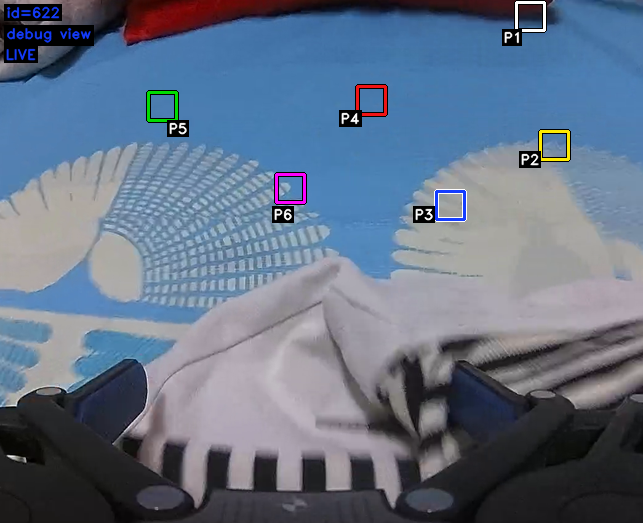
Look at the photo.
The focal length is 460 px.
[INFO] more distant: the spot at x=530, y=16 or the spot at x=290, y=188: spot at x=530, y=16
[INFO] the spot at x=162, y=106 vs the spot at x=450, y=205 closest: spot at x=450, y=205
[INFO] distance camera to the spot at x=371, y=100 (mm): 353
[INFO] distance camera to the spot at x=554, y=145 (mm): 306
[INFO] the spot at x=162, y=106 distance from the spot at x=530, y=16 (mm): 485
